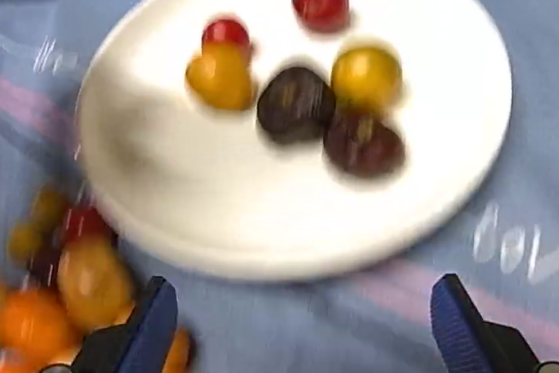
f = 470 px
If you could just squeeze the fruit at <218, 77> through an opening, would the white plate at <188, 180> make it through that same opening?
no
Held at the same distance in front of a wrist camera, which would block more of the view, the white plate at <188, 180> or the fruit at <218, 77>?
the white plate
